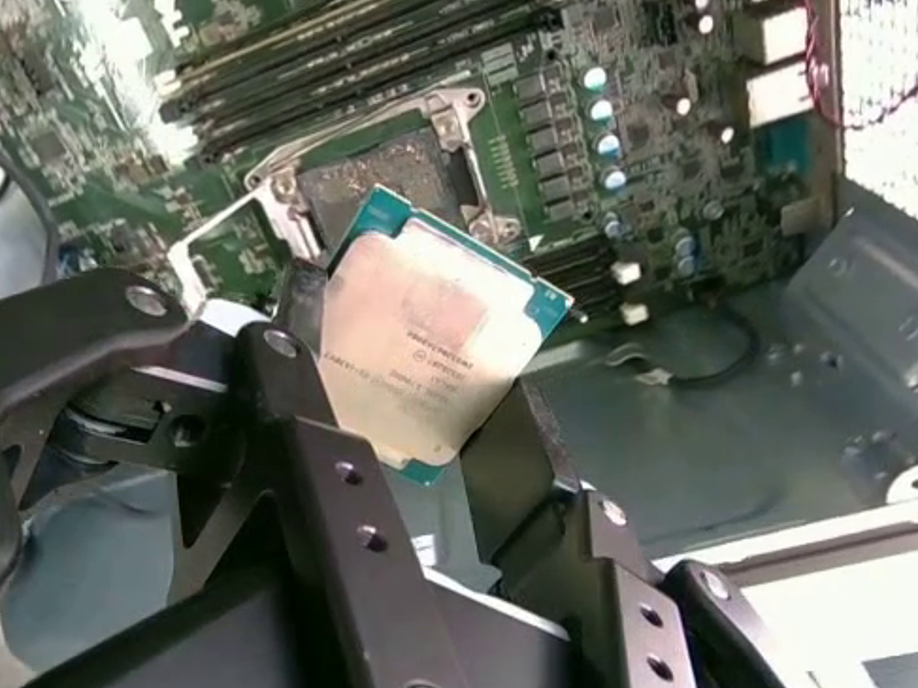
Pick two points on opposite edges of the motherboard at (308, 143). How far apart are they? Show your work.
True size: about 32.0 cm
Edges: (2, 143), (805, 143)
Size in the image = 805 - 2 = 803 px
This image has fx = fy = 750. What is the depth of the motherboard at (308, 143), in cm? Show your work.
Distance = focal length * true size / size in the image = 750 * 32.0 / 803 = 29.9 cm
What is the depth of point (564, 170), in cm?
30.3
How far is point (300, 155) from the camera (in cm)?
30.4
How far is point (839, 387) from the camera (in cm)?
24.8
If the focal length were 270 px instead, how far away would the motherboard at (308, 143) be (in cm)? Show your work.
Distance = focal length * true size / size in the image = 270 * 32.0 / 803 = 10.8 cm
